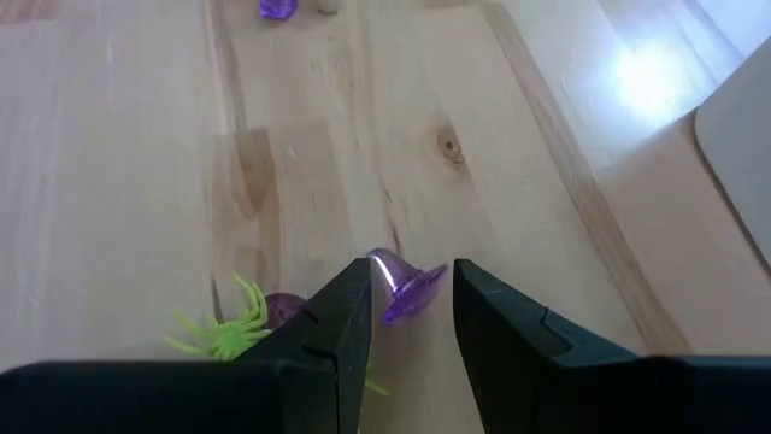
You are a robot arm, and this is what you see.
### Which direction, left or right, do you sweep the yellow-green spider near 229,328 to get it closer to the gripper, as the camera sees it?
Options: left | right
right

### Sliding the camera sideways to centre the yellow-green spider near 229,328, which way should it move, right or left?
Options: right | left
left

